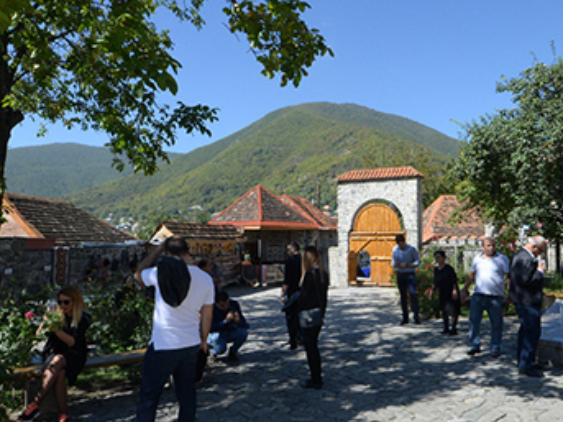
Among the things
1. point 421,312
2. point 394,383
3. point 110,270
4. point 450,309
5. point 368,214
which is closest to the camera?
point 394,383

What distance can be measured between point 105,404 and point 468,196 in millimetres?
11199

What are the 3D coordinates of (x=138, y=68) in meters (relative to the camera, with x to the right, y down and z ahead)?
(-1.12, -1.14, 4.20)

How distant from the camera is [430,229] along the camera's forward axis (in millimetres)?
21541

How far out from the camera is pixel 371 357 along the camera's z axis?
24.4ft

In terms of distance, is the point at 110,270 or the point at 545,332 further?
the point at 110,270

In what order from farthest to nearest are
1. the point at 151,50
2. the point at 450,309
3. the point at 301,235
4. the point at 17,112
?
the point at 301,235
the point at 450,309
the point at 17,112
the point at 151,50

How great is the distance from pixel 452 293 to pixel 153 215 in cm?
6868

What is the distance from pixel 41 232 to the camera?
703 inches

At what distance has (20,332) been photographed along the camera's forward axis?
16.2ft

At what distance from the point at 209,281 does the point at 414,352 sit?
15.0 ft

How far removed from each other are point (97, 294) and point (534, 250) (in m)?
6.09

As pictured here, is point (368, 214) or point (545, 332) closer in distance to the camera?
point (545, 332)

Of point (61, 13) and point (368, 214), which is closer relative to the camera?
point (61, 13)

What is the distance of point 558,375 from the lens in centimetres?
591

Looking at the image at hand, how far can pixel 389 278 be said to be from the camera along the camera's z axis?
18060 mm

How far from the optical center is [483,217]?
52.3ft

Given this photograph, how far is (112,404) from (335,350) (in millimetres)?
3599

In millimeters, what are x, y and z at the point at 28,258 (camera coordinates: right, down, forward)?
(-5784, 1147, 12236)

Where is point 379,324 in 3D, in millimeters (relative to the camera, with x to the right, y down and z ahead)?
(2146, 2449, 10259)

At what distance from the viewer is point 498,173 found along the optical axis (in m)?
12.5

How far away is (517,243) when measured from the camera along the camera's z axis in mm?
12073

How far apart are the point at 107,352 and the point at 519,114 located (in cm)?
1082
